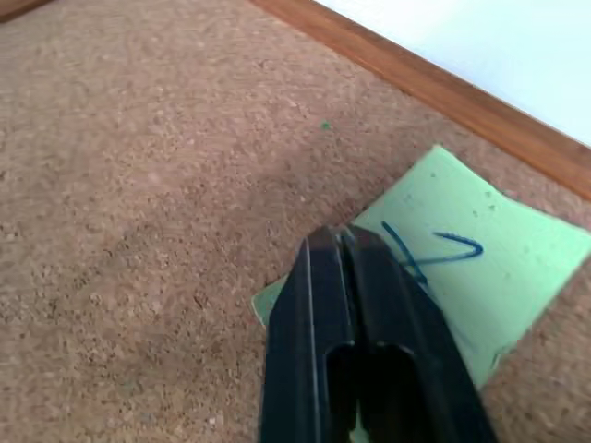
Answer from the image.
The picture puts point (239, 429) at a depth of 8cm.
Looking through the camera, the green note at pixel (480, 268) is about 10cm away.
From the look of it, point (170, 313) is 10cm from the camera.
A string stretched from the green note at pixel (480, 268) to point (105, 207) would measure 11cm.
